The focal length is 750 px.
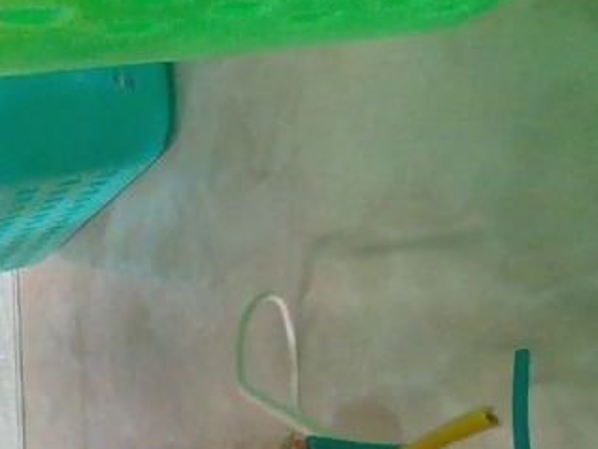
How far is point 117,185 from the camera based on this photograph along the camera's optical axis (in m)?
0.269

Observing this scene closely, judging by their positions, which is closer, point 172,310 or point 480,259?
point 480,259

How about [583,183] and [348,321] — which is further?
[348,321]

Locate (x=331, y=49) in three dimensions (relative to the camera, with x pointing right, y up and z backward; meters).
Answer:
(0.007, 0.039, -0.168)

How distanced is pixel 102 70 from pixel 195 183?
0.145ft

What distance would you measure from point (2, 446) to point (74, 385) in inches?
5.36

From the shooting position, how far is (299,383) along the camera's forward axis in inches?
7.00

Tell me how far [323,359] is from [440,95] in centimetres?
6.6

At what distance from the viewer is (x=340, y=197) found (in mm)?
164

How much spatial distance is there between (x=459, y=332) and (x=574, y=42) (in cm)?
5.1

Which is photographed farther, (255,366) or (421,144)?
(255,366)

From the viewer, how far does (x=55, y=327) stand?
383 millimetres

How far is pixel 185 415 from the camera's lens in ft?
0.772

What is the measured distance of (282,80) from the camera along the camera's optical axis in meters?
0.185

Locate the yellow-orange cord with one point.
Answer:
[436, 444]

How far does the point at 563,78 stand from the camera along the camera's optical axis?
116mm

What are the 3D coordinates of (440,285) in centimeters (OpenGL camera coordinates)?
(2.5, -1.1, -13.7)

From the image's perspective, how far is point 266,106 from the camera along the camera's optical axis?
0.192m
